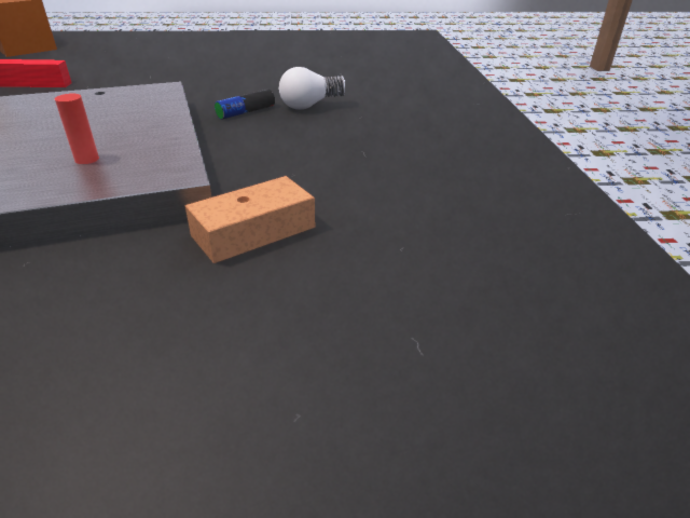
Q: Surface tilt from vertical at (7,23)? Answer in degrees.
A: around 0 degrees
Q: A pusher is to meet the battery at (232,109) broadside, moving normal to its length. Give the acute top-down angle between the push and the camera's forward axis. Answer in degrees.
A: around 42 degrees
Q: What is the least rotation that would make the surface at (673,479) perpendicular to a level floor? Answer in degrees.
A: around 90 degrees
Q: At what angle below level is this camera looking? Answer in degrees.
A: around 36 degrees
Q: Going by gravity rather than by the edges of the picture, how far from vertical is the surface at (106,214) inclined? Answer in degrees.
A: around 0 degrees
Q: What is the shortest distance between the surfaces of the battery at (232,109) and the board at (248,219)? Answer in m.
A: around 0.144 meters
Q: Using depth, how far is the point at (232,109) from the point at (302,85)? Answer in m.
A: around 0.059 meters
